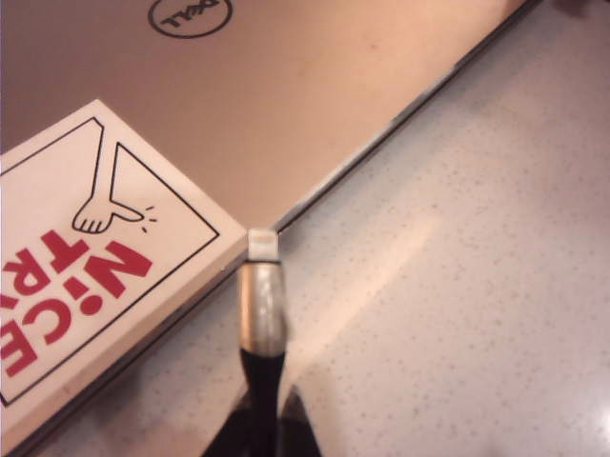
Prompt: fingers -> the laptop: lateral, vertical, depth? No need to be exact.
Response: 47 millimetres left, 32 millimetres up and 106 millimetres forward.

